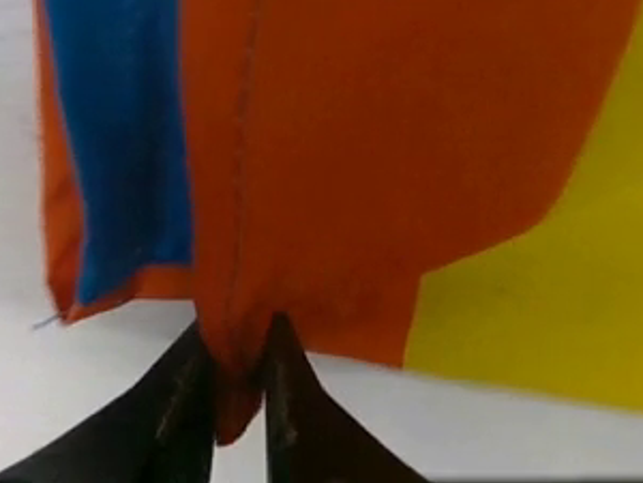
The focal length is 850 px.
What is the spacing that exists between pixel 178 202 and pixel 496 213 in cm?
4.7

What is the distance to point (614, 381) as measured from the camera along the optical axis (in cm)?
16.1

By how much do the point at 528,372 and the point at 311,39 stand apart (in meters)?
0.084

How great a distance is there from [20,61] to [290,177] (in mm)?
40

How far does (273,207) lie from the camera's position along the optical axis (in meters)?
0.123

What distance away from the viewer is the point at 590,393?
0.166m

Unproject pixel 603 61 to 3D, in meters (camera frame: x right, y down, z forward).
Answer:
(0.036, -0.023, 0.108)

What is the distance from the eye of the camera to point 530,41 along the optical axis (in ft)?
0.347

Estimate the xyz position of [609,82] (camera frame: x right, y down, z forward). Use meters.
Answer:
(0.037, -0.021, 0.111)

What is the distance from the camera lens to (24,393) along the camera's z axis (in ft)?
0.527

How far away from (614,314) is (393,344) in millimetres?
38

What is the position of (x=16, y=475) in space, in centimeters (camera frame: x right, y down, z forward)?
(-2.9, 2.2, 7.8)

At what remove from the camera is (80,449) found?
8.5 cm

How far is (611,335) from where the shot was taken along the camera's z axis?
150 millimetres

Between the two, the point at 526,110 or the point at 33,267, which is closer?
the point at 526,110

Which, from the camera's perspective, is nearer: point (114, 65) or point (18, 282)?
point (114, 65)

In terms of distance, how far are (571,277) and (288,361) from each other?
0.051 metres

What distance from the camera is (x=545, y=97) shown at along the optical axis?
11.2 cm

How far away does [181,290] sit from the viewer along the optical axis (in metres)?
0.136

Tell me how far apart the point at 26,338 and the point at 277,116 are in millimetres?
68
